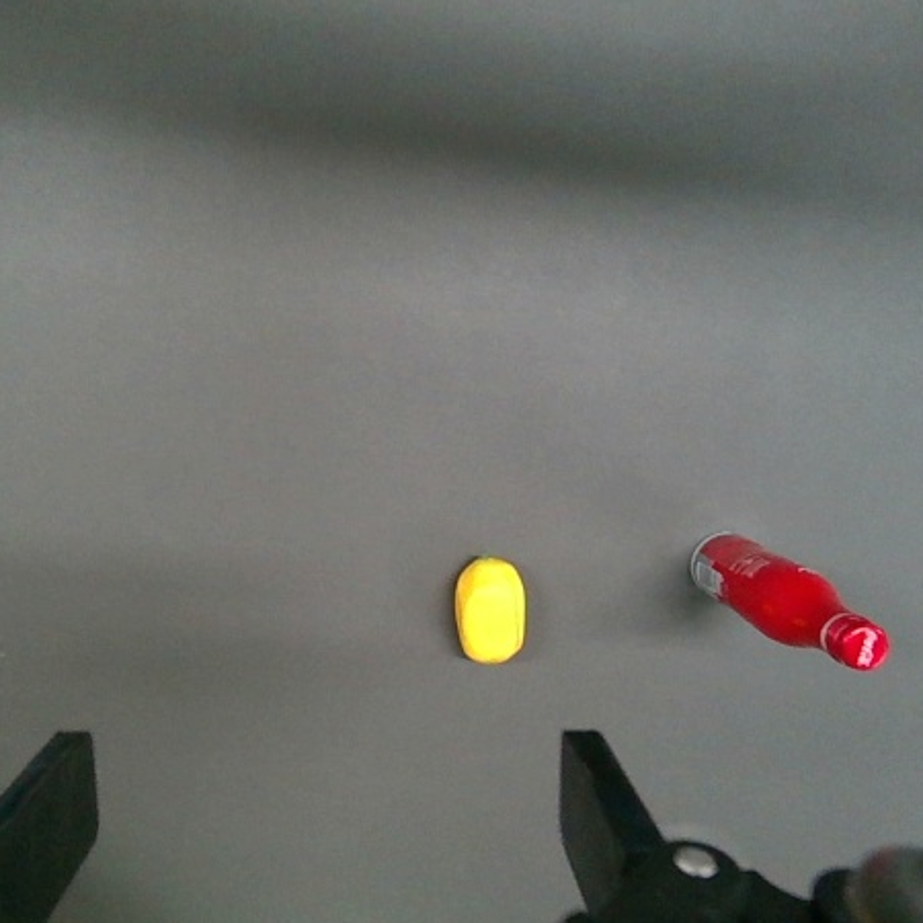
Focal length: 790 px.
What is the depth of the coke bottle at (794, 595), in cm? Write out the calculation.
Actual size ≈ 5.1 cm
Edge pixels: (774, 638), (808, 568)
Size in the image = √((808 - 774)² + (638 - 568)²) = 78 px
Distance = focal length · actual size / size in the image = 790 · 5.1 / 78 = 51.7 cm
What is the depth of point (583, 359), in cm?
58.9
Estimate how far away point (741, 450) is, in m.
0.599
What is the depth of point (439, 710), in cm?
62.7
